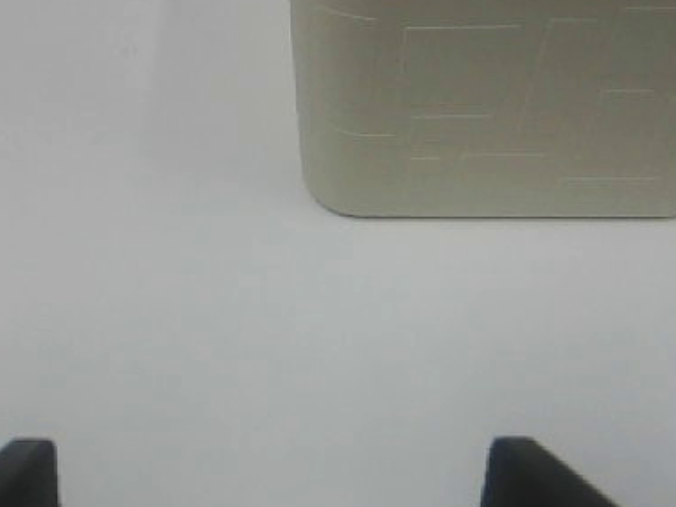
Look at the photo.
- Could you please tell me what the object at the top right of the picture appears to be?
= A beige plastic bin or container
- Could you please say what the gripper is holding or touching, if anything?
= Nothing that can be seen
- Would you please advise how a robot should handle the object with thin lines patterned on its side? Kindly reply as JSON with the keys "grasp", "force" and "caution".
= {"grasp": "hold it by the rim or an edge if one can be reached", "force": "gentle to moderate", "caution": "keep it level in case there is something inside"}
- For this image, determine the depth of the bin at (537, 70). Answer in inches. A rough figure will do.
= 14
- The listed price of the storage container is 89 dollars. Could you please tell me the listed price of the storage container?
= 89 dollars
